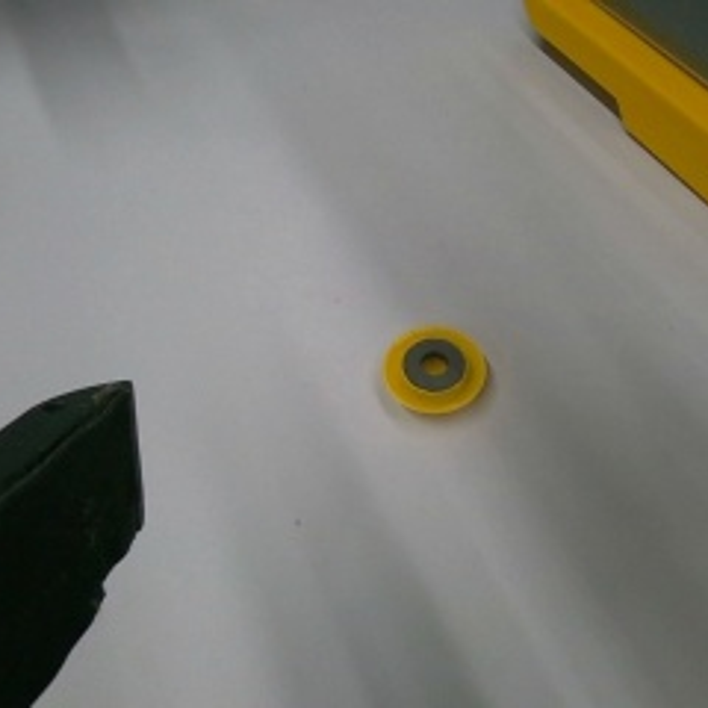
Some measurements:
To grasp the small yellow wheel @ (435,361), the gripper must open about 3 centimeters.
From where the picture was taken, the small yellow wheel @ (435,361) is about 19 centimeters away.
